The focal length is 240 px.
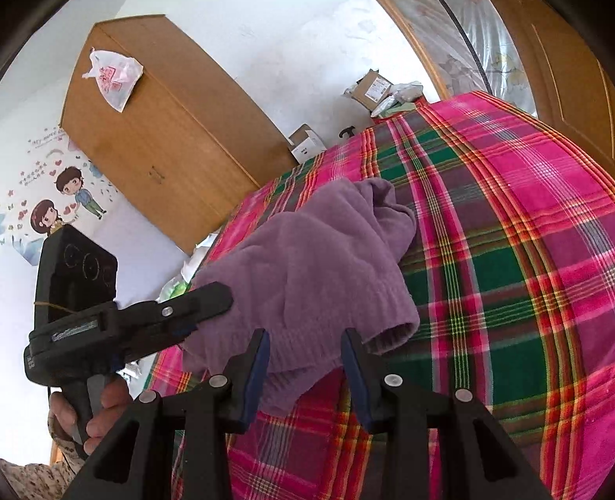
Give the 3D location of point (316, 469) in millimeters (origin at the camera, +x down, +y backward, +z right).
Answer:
(142, -108, 6)

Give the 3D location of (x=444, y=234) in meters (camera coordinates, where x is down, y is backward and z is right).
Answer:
(-0.016, -0.184, 0.118)

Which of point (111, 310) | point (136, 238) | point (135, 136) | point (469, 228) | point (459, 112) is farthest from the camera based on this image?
point (136, 238)

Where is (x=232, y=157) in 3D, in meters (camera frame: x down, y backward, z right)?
(-0.407, -0.959, -0.322)

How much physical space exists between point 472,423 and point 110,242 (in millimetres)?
1634

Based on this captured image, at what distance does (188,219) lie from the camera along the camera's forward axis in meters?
1.258

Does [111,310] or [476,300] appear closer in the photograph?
[111,310]

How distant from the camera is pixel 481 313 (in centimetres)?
12.1

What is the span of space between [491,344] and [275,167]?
1.249 meters

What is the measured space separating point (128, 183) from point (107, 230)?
0.318 metres

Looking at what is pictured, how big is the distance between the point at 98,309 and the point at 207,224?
1.278 metres

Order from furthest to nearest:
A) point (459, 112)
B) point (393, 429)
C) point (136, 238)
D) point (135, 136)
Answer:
1. point (136, 238)
2. point (135, 136)
3. point (459, 112)
4. point (393, 429)

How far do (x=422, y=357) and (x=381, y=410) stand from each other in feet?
0.294

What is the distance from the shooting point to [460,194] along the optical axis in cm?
20.0

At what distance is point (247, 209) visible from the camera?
60.7 centimetres

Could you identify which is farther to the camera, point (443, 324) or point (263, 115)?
point (263, 115)

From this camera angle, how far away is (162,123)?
33.26 inches

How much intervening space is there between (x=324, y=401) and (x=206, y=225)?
1.295m

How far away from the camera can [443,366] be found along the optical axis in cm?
11.7

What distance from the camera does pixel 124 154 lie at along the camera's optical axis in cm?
97.3

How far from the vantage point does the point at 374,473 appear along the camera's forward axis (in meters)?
0.089

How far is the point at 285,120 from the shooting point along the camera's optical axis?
133.6 cm

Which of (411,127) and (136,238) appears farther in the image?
(136,238)
